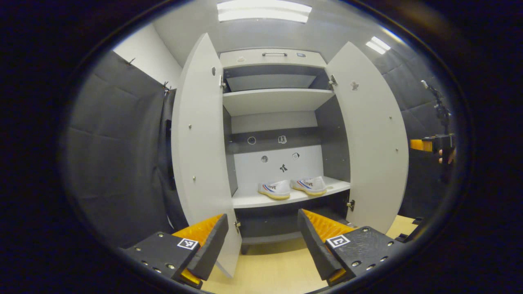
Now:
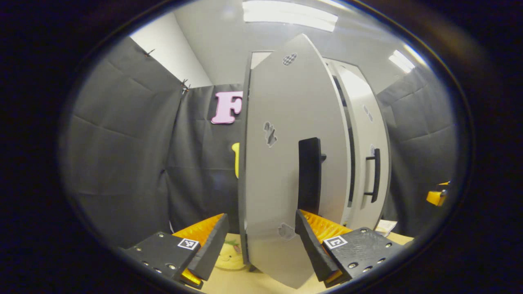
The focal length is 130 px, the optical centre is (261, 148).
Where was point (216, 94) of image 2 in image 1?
hidden
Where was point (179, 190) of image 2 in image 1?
[172, 184]
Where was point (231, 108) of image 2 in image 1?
hidden
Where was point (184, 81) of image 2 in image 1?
[165, 84]
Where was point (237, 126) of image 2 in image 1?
hidden
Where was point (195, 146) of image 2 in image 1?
hidden
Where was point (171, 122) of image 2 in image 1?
[157, 122]
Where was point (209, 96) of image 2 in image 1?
hidden
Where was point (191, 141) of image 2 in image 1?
hidden
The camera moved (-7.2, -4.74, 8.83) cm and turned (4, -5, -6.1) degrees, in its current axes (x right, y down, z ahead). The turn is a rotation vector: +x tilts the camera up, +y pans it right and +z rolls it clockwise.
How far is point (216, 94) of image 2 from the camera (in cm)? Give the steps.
Same point in image 1: hidden, so can't triangulate
Depth by eye ≈ 110.0 cm
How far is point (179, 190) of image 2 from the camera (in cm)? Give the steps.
Same point in image 1: (172, 184)
Lens distortion: too large to triangulate
Depth by eye ≈ 84.9 cm
